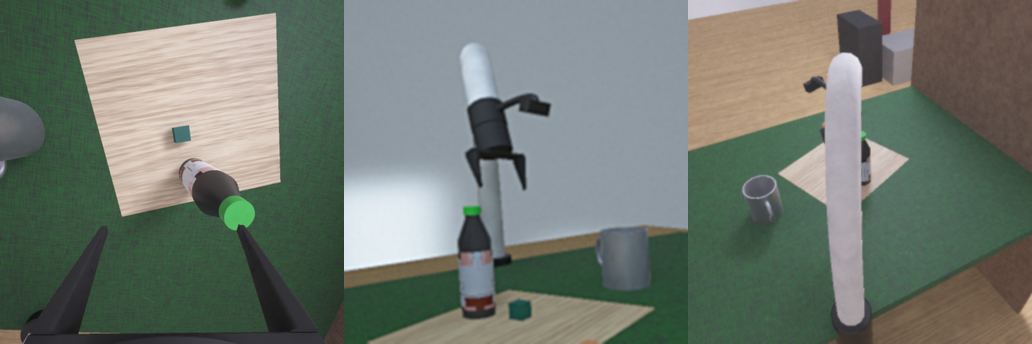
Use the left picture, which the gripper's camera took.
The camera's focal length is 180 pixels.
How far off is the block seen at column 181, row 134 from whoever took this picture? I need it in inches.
11.4 inches

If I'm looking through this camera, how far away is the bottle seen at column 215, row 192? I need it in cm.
18.6 centimetres

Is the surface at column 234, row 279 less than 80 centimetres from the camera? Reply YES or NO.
YES

